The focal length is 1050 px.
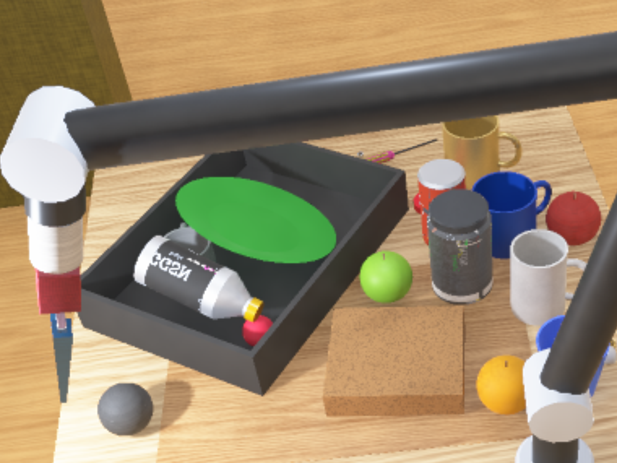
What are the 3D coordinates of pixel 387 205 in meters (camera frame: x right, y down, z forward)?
(0.114, -0.038, 1.510)

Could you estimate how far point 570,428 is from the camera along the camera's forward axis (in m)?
1.06

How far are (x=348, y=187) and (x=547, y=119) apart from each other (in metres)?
0.36

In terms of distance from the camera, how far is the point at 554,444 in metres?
1.10

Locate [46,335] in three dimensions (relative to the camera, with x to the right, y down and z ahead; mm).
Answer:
(-583, 235, 2415)

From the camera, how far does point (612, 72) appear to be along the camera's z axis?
2.618 ft

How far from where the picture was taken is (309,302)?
1.38m

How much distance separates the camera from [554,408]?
1046 mm

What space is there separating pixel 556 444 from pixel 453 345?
0.24m

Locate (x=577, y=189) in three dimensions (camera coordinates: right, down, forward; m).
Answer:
(0.408, -0.065, 1.564)

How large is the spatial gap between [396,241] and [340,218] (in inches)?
3.99

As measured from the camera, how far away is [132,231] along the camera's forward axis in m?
1.51

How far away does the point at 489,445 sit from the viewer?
1.23 meters

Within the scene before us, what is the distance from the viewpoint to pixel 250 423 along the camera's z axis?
1313mm

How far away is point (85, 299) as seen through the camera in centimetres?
142.9

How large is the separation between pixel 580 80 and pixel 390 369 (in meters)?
0.58
